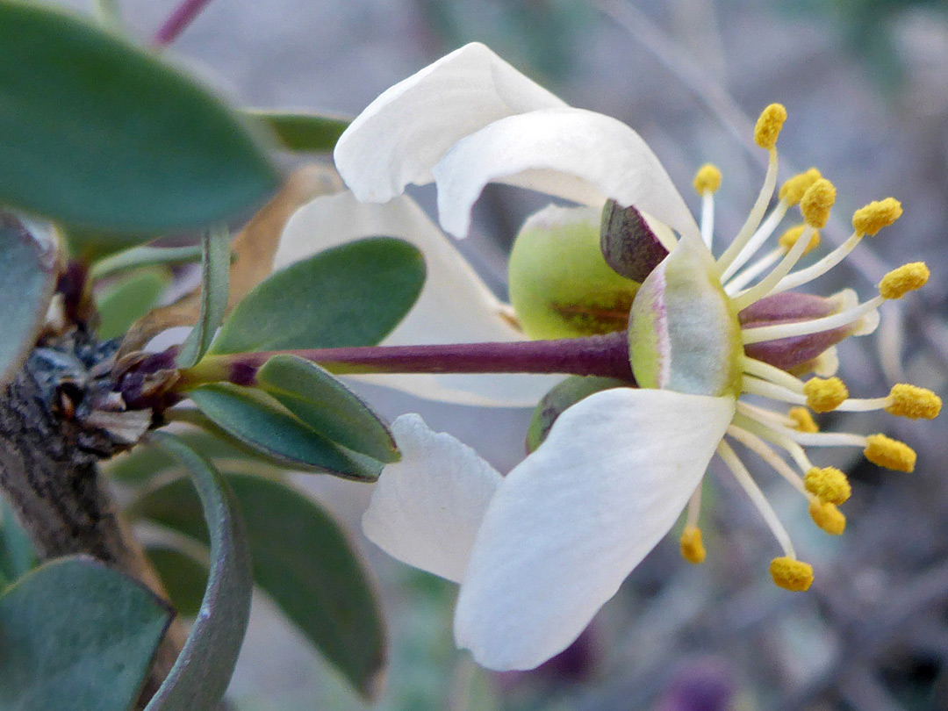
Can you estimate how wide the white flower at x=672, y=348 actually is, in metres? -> 0.019 metres
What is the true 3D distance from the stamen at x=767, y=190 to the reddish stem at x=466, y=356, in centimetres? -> 1.5 centimetres
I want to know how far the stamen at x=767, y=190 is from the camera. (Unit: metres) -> 0.053 metres
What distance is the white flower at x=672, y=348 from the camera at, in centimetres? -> 4.7 centimetres
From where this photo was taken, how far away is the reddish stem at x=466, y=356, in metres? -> 0.048 metres
